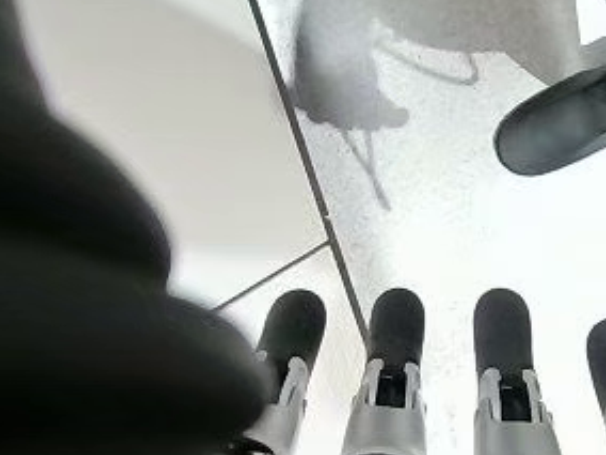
The scene depth at the spot at x=402, y=63 is 57.7cm.
From the viewpoint of this photo, the spot at x=295, y=210 is 48.6cm away.
The distance between the camera and the spot at x=257, y=186 comes out to 45.2cm.
Of the spot at x=193, y=139 and the spot at x=237, y=45, the one farther from the camera is the spot at x=237, y=45.
